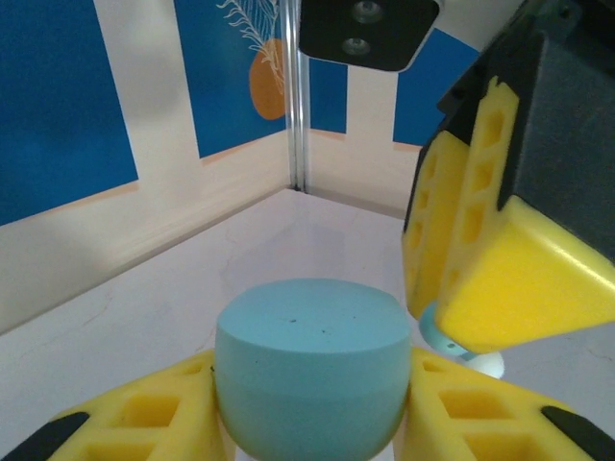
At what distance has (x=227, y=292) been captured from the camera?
0.552 meters

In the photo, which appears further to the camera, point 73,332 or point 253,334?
point 73,332

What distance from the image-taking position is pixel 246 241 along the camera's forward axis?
681mm

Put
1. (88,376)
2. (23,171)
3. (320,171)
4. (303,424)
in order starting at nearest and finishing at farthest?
(303,424) < (88,376) < (23,171) < (320,171)

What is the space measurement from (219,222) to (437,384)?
74.5 centimetres

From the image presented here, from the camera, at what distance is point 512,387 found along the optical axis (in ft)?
0.223

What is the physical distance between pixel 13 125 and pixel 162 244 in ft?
0.950

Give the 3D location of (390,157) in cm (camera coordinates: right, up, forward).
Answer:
(17.2, 15.0, 78.7)

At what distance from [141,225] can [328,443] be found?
649mm

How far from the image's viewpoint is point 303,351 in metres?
0.059

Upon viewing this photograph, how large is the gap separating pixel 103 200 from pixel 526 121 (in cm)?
61.8

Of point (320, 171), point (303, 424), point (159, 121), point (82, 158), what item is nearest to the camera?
point (303, 424)

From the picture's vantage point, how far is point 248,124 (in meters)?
0.778

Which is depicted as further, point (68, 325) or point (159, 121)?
point (159, 121)

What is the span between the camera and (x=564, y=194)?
73 millimetres

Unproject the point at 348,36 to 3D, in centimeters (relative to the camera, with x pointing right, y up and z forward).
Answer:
(1.3, 6.5, 12.6)

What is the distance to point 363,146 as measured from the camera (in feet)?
2.672

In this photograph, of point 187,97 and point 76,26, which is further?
point 187,97

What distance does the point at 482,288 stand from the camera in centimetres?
8.3

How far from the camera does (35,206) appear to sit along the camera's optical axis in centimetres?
50.6

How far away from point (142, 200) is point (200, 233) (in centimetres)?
12.4

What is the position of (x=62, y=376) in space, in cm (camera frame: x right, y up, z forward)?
(-27.9, -16.6, 42.5)

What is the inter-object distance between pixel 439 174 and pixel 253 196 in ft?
2.435
